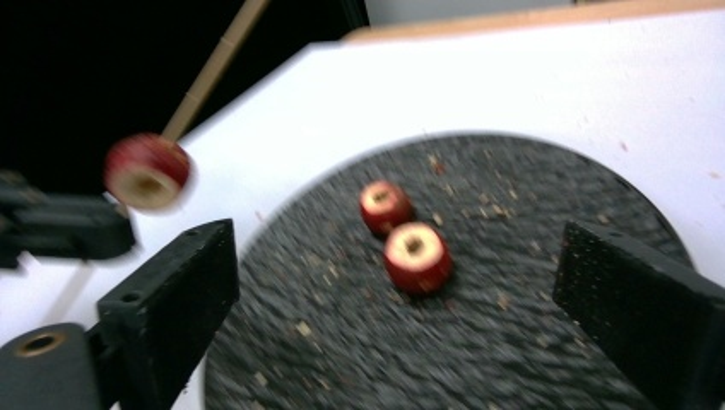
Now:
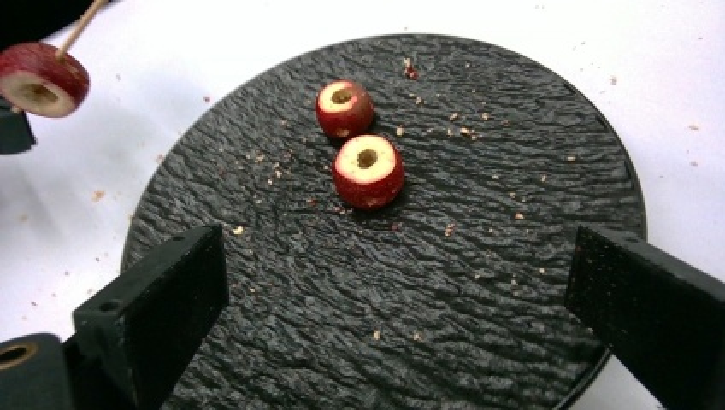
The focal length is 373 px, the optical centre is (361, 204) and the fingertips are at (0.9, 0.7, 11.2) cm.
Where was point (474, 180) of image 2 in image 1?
[517, 253]
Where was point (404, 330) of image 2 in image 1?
[479, 405]
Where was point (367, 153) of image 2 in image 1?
[412, 239]
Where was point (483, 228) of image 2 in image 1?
[535, 294]
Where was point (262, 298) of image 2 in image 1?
[335, 391]
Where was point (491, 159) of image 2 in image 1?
[529, 232]
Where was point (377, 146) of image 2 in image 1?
[420, 231]
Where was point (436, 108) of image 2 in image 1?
[468, 195]
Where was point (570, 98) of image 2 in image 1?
[587, 167]
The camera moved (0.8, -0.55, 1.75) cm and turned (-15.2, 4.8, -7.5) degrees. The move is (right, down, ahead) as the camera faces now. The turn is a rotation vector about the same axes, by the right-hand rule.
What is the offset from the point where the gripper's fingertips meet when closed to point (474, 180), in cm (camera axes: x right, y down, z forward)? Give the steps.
Same point in image 1: (517, 253)
Lens distortion: small
With the camera's turn undone = (517, 253) rotated by (15.2, -4.8, 7.5) degrees = (480, 171)
Disparity in y = 171 - 180 = -9 px, too small to triangulate
Depth ~ 15.8 cm
Right of the camera = (x - centre x) * depth / focal length = (474 - 361) * 15.8 / 373 = 4.8 cm
Down from the camera = (y - centre y) * depth / focal length = (180 - 204) * 15.8 / 373 = -1.0 cm
Offset = (right, down, depth) - fingertips = (4.8, -1.0, 15.8) - (0.9, 0.7, 11.2) = (3.9, -1.7, 4.6) cm
Between the fingers? no
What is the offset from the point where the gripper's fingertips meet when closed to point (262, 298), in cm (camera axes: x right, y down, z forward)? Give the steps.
Same point in image 1: (335, 391)
Lens distortion: small
With the camera's turn undone = (335, 391) rotated by (15.2, -4.8, 7.5) degrees = (291, 275)
Disparity in x = 291 - 262 = 29 px
Pixels from centre = 291 - 361 = -70 px
Depth = (focal length * move right - pixels from centre * move ahead) / disparity = (373 * 0.8 - (-70) * 1.75) / 29 = (298.4 - (-122.5)) / 29 = 420.9 / 29 = 14.5 cm
Right of the camera = (x - centre x) * depth / focal length = (262 - 361) * 14.5 / 373 = -3.8 cm
Down from the camera = (y - centre y) * depth / focal length = (298 - 204) * 14.5 / 373 = 3.7 cm
Offset = (right, down, depth) - fingertips = (-3.8, 3.7, 14.5) - (0.9, 0.7, 11.2) = (-4.7, 3.0, 3.3) cm
Between the fingers? no
